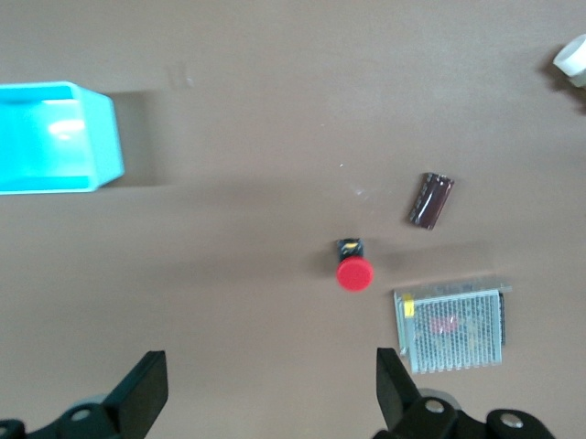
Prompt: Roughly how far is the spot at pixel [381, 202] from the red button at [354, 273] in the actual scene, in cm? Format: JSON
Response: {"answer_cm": 10.3}

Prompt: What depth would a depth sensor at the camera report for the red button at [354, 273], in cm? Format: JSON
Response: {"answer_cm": 37.0}

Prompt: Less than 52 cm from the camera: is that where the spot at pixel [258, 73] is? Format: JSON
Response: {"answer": true}

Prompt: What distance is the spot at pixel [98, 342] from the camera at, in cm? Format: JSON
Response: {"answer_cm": 50.2}

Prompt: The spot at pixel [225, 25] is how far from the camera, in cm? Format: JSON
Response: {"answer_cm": 38.5}

